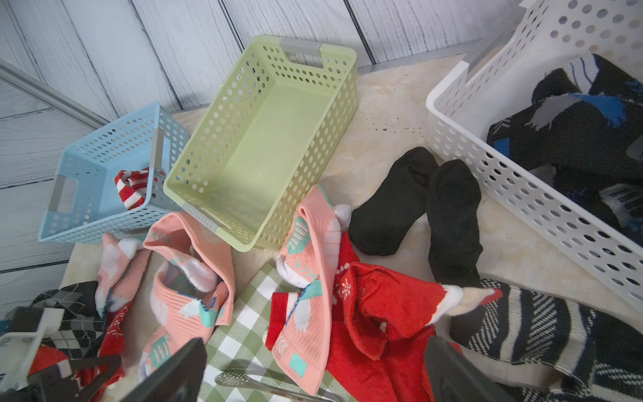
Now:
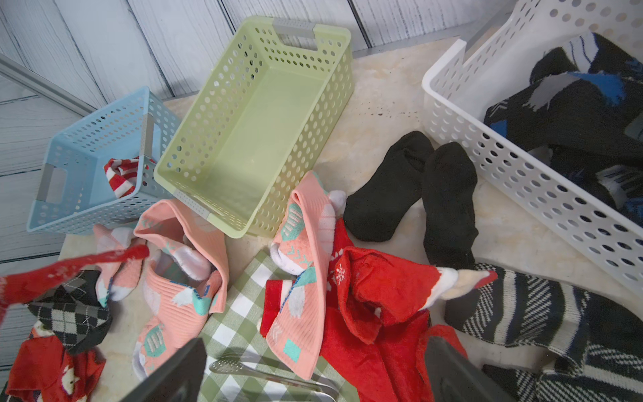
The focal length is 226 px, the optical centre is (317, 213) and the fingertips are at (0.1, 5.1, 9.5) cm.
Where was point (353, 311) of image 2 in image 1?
[358, 326]
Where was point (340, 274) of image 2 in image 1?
[346, 288]
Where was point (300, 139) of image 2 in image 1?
[307, 155]
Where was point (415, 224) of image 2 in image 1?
[419, 239]
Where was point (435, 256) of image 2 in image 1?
[440, 272]
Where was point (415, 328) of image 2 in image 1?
[420, 344]
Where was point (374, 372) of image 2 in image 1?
[380, 388]
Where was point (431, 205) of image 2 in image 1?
[435, 221]
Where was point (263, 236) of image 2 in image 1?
[269, 248]
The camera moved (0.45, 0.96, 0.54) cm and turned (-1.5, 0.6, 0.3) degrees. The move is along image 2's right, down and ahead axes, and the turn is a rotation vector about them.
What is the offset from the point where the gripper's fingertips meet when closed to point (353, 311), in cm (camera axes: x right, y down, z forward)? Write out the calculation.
Match in image 1: (358, 326)
Lens distortion: small
Without the rotation = (358, 326) rotated by (1.5, -0.6, -0.3) degrees = (356, 318)
Parallax in y = 318 - 311 = 7 px, too small to triangulate
Depth ≈ 22.9 cm
Right of the camera ≈ 3.7 cm
Down from the camera ≈ 9.3 cm
Offset = (right, down, depth) - fingertips = (3.7, 9.3, 22.9) - (0.1, 5.1, 9.5) = (3.6, 4.2, 13.4) cm
Between the fingers? no
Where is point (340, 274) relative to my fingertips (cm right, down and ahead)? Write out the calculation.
Match in image 1: (346, 288)
Lens distortion: small
Without the rotation = (346, 288) rotated by (1.5, -0.6, -0.3) degrees = (344, 281)
Parallax in y = 281 - 274 = 7 px, too small to triangulate
Depth ≈ 24.4 cm
Right of the camera ≈ 2.6 cm
Down from the camera ≈ 6.1 cm
Offset = (right, down, depth) - fingertips = (2.6, 6.1, 24.4) - (0.1, 5.1, 9.5) = (2.5, 1.0, 14.9) cm
Between the fingers? no
